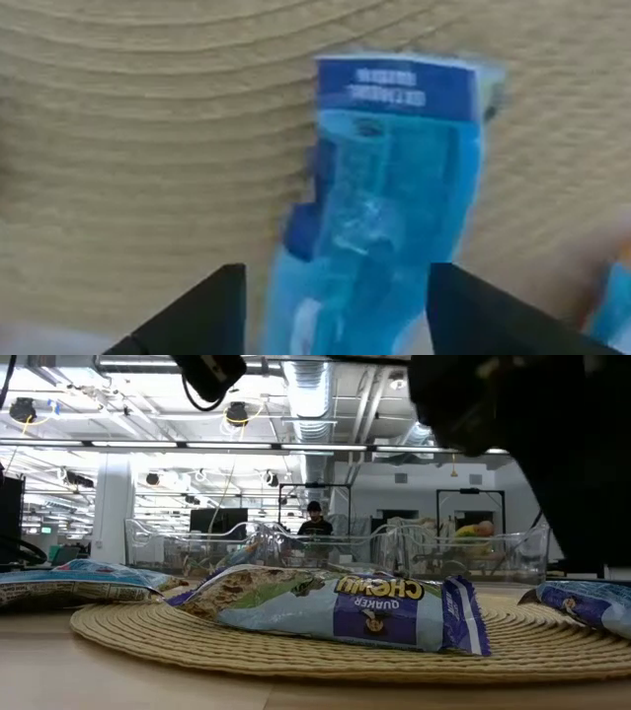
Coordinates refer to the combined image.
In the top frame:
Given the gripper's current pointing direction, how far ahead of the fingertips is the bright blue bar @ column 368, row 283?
About 0.013 metres.
